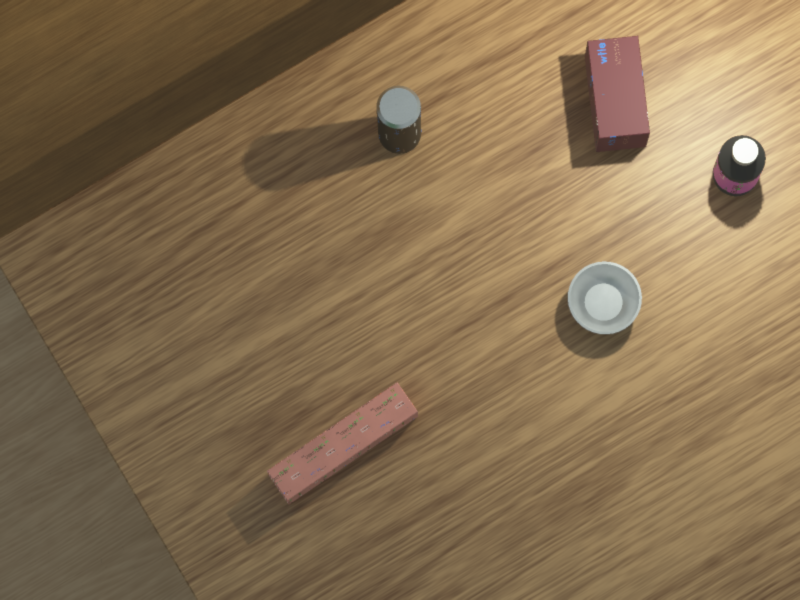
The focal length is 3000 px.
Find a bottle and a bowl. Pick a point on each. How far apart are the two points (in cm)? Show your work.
Bottle: pixel (739, 165), depth ~ 358.6 cm
Bowl: pixel (604, 297), depth ~ 365.7 cm
Gap across the image ~ 22.2 cm
Depth gap = 365.7 - 358.6 = 7.1 cm
Total distance = sqrt(gap across the image**2 + depth gap**2) = sqrt(22.2**2 + 7.1**2) = 23.3 cm
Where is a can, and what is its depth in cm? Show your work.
Position in the image: (399, 119)
Edge pixels: (377, 120), (420, 120)
Apparent span = 420 - 377 = 43 px
Actual span ~ 5.1 cm
Distance = focal length * actual span / apparent span = 3000 * 5.1 / 43 = 355.8 cm
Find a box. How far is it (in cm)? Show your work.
Position in the image: (342, 443)
Edge pixels: (278, 487), (408, 398)
Apparent span = sqrt((408 - 278)**2 + (487 - 398)**2) = 158 px
Actual span ~ 18.9 cm
Distance = focal length * actual span / apparent span = 3000 * 18.9 / 158 = 358.9 cm
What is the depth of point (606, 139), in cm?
363.6
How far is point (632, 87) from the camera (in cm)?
363.8
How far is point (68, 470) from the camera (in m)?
4.568
